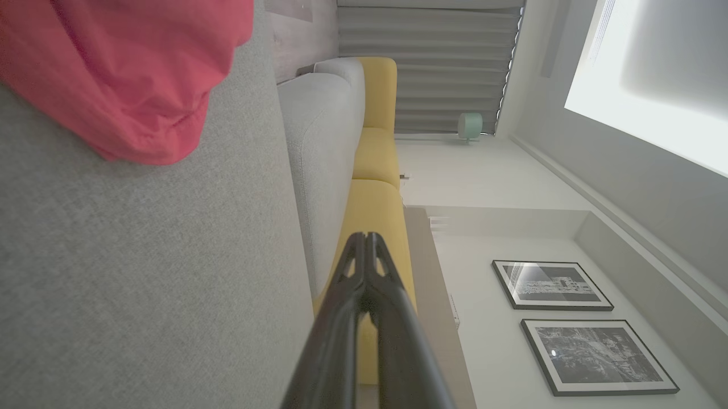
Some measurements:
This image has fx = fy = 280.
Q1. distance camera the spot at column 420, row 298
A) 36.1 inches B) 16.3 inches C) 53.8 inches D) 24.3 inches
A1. C

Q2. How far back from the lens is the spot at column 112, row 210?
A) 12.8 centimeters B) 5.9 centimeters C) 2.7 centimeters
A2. A

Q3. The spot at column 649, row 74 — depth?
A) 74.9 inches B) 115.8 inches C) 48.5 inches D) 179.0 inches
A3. A

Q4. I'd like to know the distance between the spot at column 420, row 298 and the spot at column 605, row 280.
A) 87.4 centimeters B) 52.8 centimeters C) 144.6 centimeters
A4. C

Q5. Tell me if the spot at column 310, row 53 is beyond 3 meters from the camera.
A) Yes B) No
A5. B

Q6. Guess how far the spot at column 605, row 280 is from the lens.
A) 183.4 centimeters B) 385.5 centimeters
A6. A

